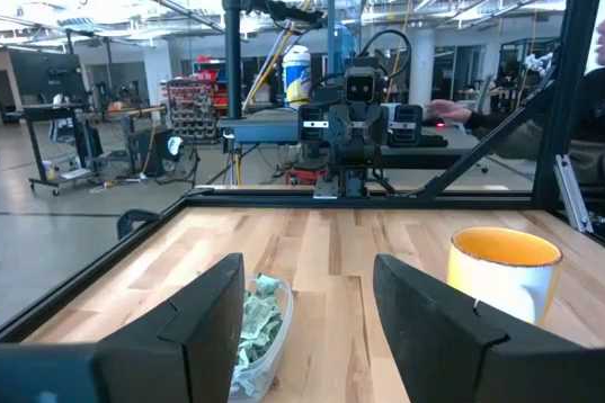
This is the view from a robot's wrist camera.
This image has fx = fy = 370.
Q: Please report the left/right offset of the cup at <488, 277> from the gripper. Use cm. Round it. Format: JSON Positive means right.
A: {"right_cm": 15}
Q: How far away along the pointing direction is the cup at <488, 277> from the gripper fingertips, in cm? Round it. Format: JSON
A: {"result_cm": 14}
